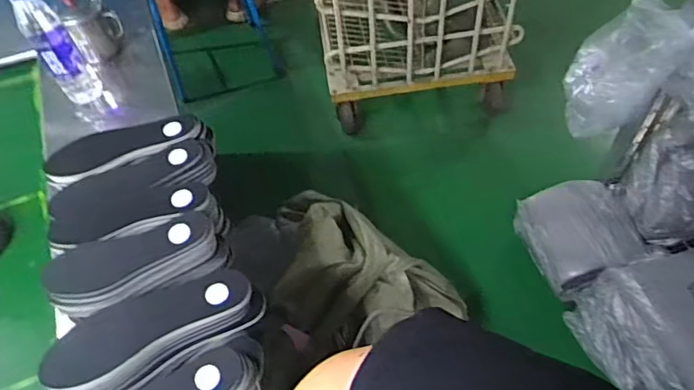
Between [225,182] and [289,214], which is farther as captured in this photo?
[225,182]

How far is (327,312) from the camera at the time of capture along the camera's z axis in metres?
1.08

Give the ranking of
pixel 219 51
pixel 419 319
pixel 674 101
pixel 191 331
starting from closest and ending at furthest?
pixel 419 319
pixel 191 331
pixel 674 101
pixel 219 51

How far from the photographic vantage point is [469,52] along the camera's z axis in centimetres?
156.1

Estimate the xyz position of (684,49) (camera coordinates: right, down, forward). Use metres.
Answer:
(0.652, -0.281, 0.978)

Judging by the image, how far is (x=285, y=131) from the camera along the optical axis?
1.85m

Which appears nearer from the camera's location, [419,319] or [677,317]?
[419,319]

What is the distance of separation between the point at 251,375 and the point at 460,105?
137.1 centimetres

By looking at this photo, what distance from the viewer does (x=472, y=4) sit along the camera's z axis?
1454mm

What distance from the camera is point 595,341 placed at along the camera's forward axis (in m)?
1.19

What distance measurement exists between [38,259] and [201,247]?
0.29m

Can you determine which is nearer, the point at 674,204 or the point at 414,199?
the point at 674,204

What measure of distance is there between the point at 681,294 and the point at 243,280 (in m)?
0.89

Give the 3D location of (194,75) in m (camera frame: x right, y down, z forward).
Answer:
(-0.598, -0.468, 2.067)

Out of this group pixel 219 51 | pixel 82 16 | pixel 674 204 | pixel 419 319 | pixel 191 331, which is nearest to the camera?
pixel 419 319

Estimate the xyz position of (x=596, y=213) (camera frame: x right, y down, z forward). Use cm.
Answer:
(63.0, 4.6, 128.4)

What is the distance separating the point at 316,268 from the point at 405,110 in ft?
2.64

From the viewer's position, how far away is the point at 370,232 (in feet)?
3.74

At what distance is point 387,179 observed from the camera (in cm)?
178.4

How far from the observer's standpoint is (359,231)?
116.0cm

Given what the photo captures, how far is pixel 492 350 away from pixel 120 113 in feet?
2.92

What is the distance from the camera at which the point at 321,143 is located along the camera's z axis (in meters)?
1.77

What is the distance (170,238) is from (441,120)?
1.18 m
